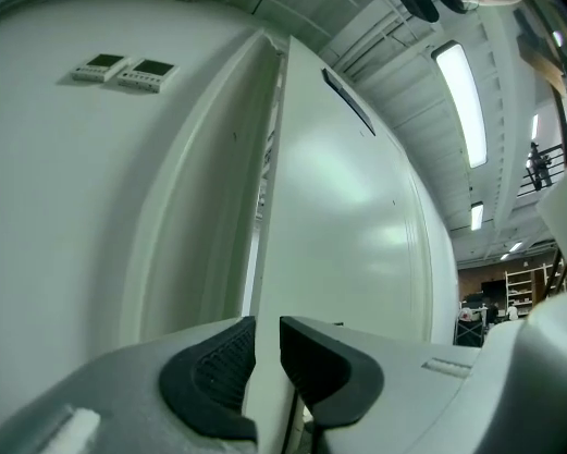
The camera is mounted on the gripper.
How far off is pixel (136, 133) from whoever took this picture?
=> approx. 5.6 in
Please verify whether the lens is less than 2.8 in from pixel (186, 227). Write 1 for yes and 0 for no.
=> 0
depth from camera for pixel (216, 235)
=> approx. 6.5 in
From where this photo was taken, how far away is pixel (202, 117)?
=> approx. 7.5 in
Which is closer to where the photo was taken from, pixel (253, 211) or pixel (392, 163)?
=> pixel (253, 211)
What's the camera's distance to pixel (275, 152)?
=> approx. 6.8 in
Estimate, in the real 3D scene, the distance from pixel (392, 163) to pixel (202, 117).
=> approx. 27.8 in
